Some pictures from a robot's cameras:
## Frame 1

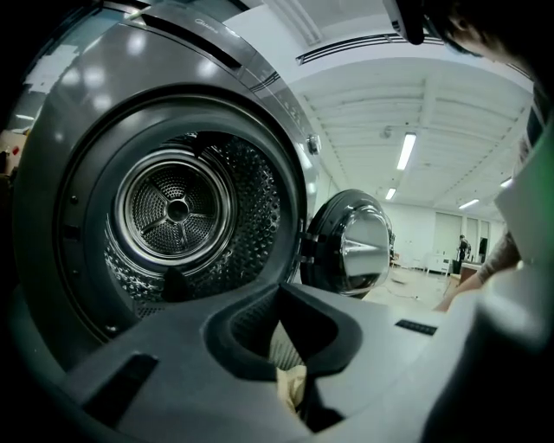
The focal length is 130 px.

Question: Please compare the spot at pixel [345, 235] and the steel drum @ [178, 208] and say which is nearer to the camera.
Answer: The spot at pixel [345, 235], it seems.

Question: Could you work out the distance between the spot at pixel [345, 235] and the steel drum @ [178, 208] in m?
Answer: Roughly 0.660 m in a straight line.

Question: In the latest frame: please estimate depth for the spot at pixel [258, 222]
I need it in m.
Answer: The camera is 0.603 m from the spot at pixel [258, 222].

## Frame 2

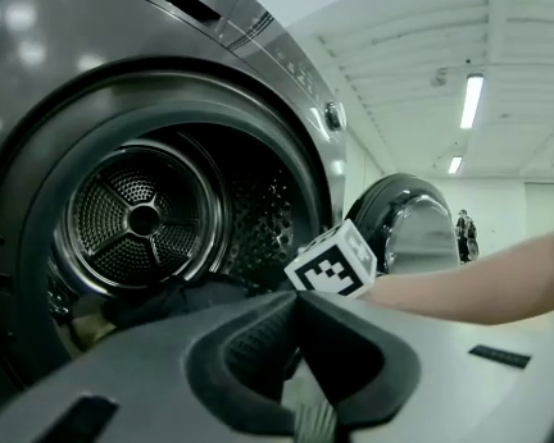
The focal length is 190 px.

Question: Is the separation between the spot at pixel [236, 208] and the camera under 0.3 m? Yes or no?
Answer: no

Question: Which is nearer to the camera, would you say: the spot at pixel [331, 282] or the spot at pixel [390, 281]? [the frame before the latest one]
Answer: That would be the spot at pixel [331, 282].

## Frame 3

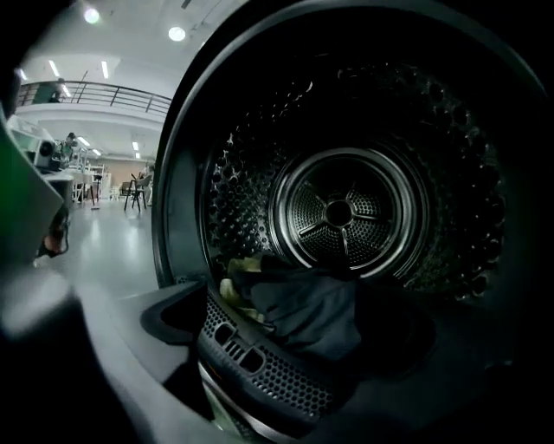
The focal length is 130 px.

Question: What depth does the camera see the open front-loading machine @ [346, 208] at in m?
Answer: I'd say 0.436 m.

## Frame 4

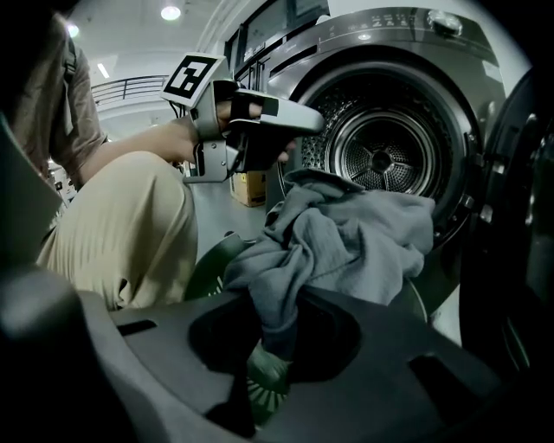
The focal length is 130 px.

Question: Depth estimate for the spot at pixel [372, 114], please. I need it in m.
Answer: About 0.436 m from the camera.

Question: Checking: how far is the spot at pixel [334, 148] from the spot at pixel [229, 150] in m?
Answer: Just about 0.695 m.

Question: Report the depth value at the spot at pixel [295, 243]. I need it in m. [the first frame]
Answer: It's 0.371 m away.

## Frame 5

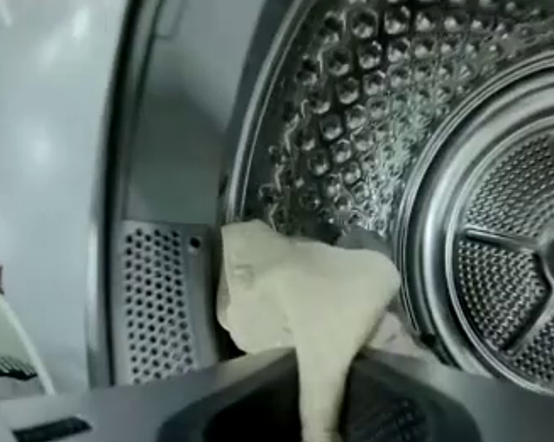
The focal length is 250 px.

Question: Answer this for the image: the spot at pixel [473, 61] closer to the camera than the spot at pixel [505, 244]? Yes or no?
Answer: yes

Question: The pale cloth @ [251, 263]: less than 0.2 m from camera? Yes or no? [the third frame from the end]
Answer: no

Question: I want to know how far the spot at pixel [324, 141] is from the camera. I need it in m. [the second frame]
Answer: I'd estimate 0.328 m.

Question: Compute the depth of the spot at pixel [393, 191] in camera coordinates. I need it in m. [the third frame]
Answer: 0.332 m, roughly.

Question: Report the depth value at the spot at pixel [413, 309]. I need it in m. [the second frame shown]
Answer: Maybe 0.162 m.

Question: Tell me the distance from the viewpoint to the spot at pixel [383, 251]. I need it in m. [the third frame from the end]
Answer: 0.358 m, roughly.

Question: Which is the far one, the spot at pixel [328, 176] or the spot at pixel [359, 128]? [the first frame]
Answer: The spot at pixel [328, 176] sits farther back.

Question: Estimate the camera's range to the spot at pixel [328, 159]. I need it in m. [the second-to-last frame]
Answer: Close to 0.673 m.

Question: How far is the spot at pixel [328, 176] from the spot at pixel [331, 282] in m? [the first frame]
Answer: It comes to 3.801 m.

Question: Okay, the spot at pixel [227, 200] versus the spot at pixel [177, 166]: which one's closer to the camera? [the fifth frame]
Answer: Going with the spot at pixel [177, 166].

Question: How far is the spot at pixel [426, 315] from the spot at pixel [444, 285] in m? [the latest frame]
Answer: About 0.064 m, straight-line.

